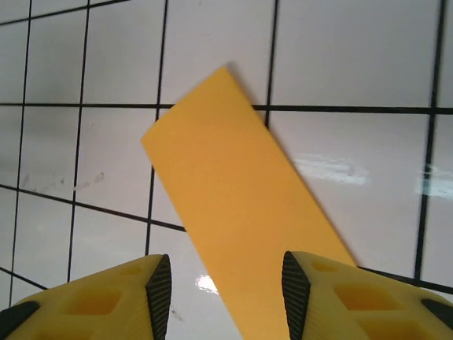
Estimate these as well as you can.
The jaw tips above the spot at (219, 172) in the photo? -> No
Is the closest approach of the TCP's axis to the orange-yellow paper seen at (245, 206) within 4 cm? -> No
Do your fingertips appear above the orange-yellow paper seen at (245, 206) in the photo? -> No
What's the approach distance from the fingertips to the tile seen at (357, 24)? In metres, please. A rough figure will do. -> 0.14 m
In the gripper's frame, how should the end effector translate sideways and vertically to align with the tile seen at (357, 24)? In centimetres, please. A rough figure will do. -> 8 cm to the right; 6 cm up
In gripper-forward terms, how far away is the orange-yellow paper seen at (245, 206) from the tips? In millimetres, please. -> 120 mm
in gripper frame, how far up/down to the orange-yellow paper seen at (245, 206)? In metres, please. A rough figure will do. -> 0.06 m down
